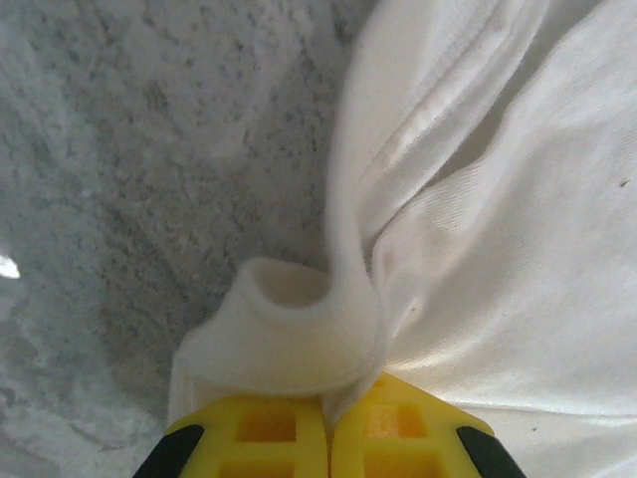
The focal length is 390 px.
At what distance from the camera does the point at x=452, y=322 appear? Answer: Around 9.3 centimetres
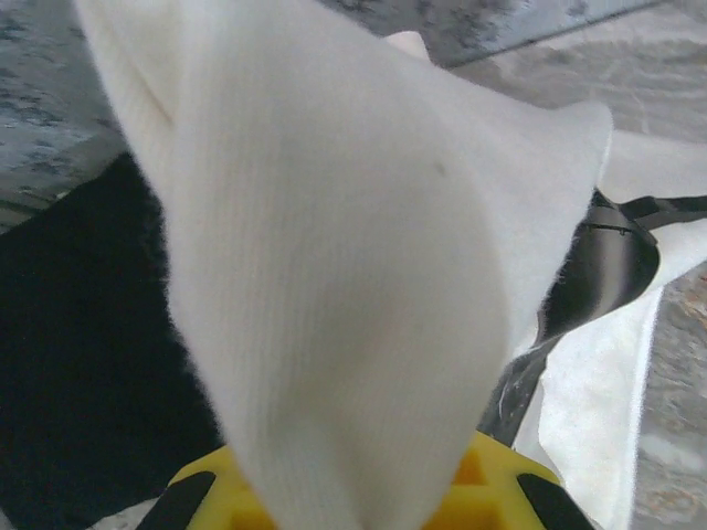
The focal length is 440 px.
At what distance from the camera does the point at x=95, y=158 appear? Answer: Around 35.2 centimetres
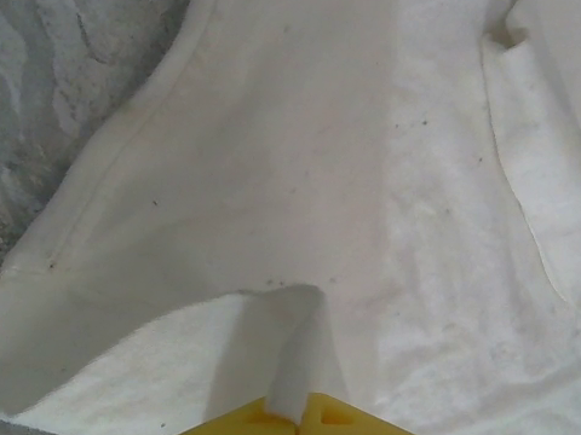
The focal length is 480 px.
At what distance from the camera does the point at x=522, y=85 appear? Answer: Around 21.1 centimetres
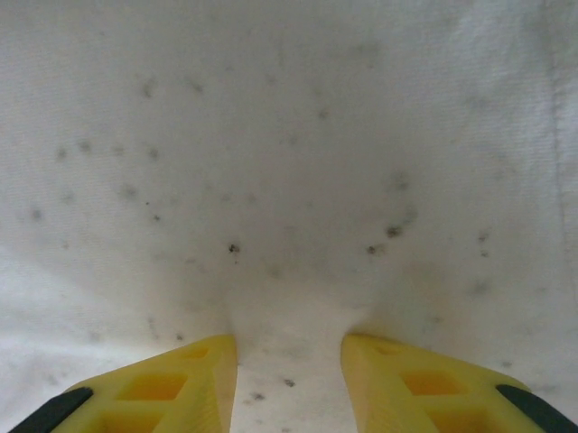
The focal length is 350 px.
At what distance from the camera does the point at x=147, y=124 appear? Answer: Around 6.7 centimetres
